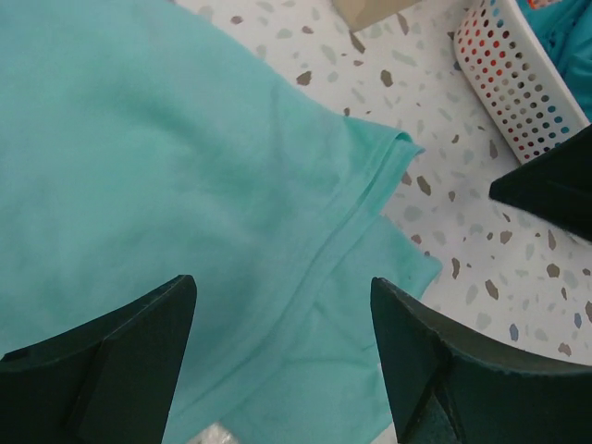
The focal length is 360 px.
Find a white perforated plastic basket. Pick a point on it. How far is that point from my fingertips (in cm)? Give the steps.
Where the fingertips would meet: at (281, 284), depth ≈ 14.8 cm
White perforated plastic basket: at (509, 68), depth ≈ 34.4 cm
Ahead = object depth − fingertip depth = 34.4 − 14.8 = 19.6 cm
Right of the fingertips ≈ 20.8 cm
Down from the fingertips ≈ -17.5 cm
Straight-line distance = √(ahead² + right² + down²) = √(19.6² + 20.8² + (-17.5)²) = 33.5 cm
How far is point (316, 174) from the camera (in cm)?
27.4
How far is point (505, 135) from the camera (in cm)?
38.9
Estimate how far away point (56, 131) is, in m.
0.209
